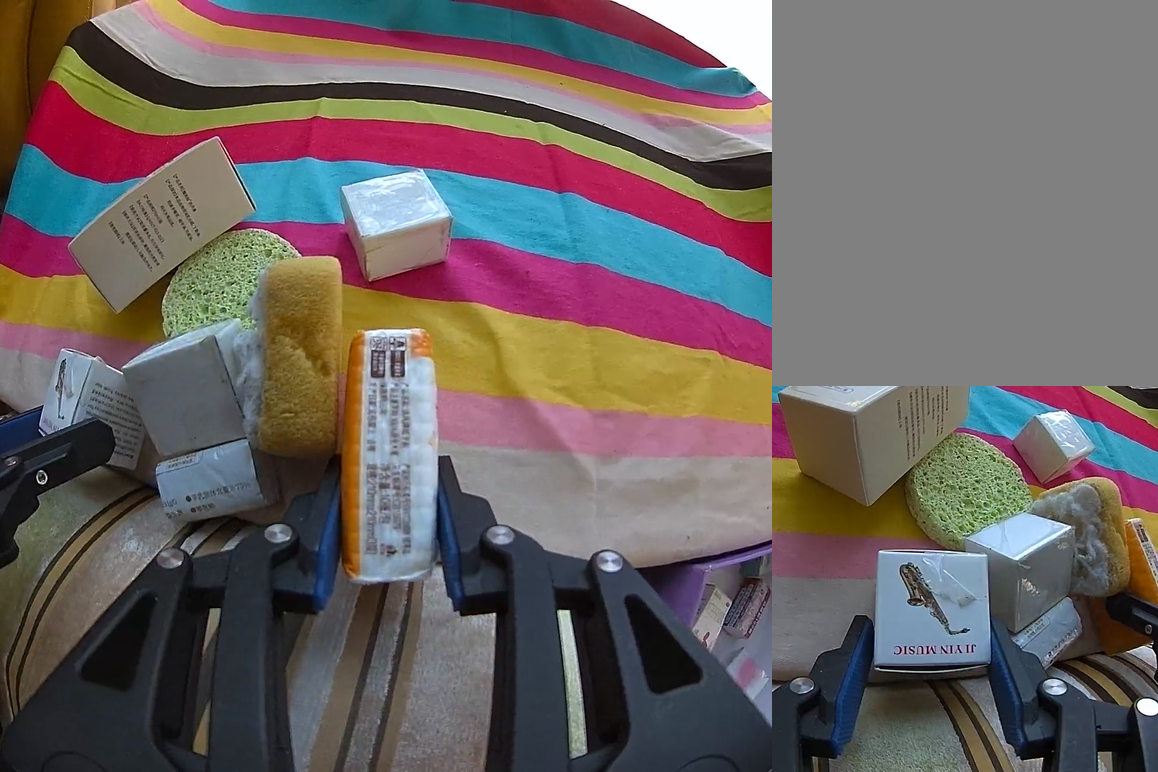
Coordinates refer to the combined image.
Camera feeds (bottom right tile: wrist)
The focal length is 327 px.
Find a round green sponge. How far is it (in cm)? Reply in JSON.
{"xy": [964, 489], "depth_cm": 17.7}
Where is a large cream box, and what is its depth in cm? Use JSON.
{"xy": [879, 415], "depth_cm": 12.2}
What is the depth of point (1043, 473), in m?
0.218
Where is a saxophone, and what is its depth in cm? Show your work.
Location: (928, 599)
Edges: (899, 568), (953, 635)
Apparent span = √((953 - 899)² + (635 - 568)²) = 86 px
Physical span ≈ 2.8 cm
Depth = focal length × physical span / apparent span = 327 × 2.8 / 86 = 10.6 cm
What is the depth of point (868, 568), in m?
0.156
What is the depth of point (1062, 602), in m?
0.155
